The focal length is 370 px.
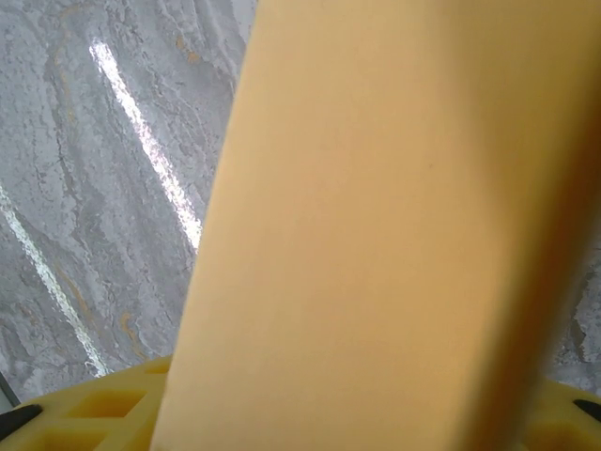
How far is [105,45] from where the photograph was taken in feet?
0.499

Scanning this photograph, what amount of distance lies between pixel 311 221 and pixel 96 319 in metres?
0.174

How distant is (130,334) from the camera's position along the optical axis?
18.0 centimetres

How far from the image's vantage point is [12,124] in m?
0.164

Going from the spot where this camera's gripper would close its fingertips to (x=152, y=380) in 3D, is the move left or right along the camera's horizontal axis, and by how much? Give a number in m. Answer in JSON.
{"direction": "left", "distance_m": 0.031}

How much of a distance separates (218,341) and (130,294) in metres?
0.144

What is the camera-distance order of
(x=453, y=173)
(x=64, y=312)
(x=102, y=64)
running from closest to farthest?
(x=453, y=173)
(x=102, y=64)
(x=64, y=312)

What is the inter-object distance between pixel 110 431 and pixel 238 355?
0.087 ft

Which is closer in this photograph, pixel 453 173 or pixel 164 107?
pixel 453 173

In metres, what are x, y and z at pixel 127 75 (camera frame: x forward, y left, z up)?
(0.153, 0.074, 0.063)

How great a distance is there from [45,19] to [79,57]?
2.0cm

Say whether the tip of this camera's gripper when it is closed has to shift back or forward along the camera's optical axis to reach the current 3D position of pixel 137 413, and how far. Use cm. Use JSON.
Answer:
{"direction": "back", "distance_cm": 3.2}

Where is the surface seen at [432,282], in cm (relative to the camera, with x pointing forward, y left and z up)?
(4.9, -1.7, -0.8)

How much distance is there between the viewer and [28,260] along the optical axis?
0.178 metres

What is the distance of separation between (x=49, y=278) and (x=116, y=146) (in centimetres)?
7.7

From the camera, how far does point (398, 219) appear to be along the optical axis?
4.8 centimetres

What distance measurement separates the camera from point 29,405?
0.065 meters

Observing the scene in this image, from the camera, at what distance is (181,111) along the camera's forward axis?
0.154 m

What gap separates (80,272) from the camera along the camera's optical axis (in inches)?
6.92

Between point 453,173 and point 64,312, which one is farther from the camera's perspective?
point 64,312

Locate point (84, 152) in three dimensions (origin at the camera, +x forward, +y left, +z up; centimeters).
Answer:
(16.3, 9.8, 3.3)

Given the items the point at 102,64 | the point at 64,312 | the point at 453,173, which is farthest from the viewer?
the point at 64,312

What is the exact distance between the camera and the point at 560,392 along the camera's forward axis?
6.5 centimetres

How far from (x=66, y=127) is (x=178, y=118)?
0.053m

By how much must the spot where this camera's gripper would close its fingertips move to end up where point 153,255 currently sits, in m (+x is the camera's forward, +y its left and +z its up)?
(0.076, 0.070, 0.022)

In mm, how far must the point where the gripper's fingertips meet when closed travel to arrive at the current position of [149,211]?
108

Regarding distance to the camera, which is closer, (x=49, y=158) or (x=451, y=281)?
(x=451, y=281)
